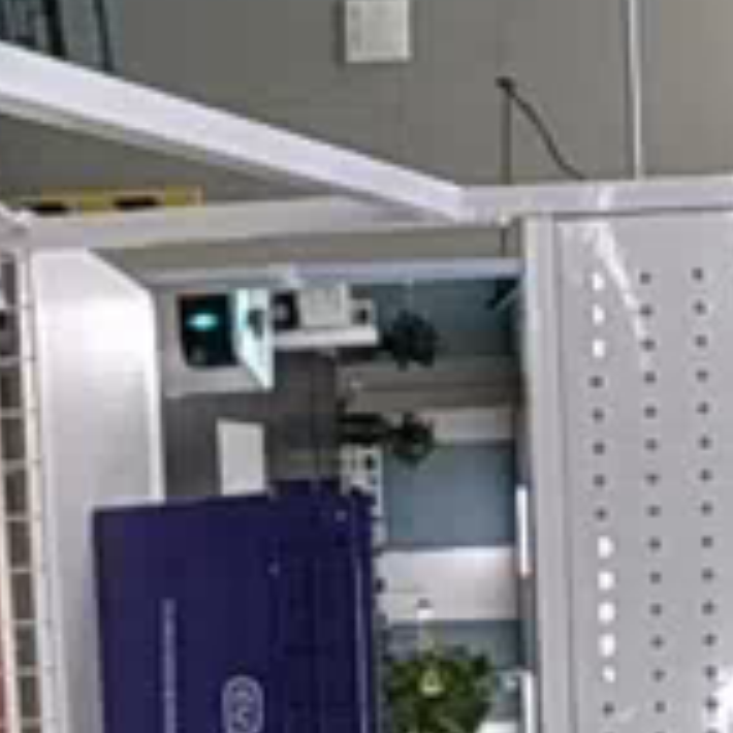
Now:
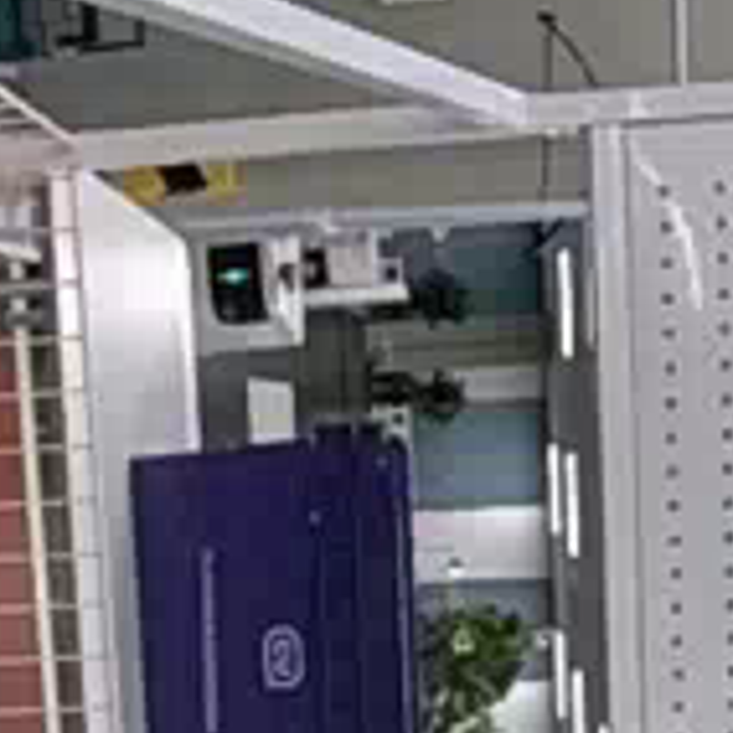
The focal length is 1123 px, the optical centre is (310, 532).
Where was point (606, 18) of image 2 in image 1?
[565, 77]
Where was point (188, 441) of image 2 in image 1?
[151, 493]
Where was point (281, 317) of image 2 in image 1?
[249, 363]
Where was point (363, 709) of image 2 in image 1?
out of view
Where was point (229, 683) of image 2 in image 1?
out of view
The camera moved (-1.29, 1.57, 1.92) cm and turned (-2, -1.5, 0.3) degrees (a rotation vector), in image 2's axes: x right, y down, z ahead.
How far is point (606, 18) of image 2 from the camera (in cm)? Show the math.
Match in image 1: (565, 77)
Lens distortion: small
With the camera's turn undone = (565, 77) rotated by (2, 1.5, -0.3) degrees = (598, 26)
Disparity in x = 598 - 606 = -8 px, too small to triangulate
Estimated depth ~ 208.6 cm
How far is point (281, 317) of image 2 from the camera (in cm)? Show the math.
Match in image 1: (249, 363)
Lens distortion: small
With the camera's turn undone = (249, 363) rotated by (2, 1.5, -0.3) degrees = (277, 323)
Disparity in y = 323 - 317 = 6 px, too small to triangulate
Estimated depth ~ 360.8 cm
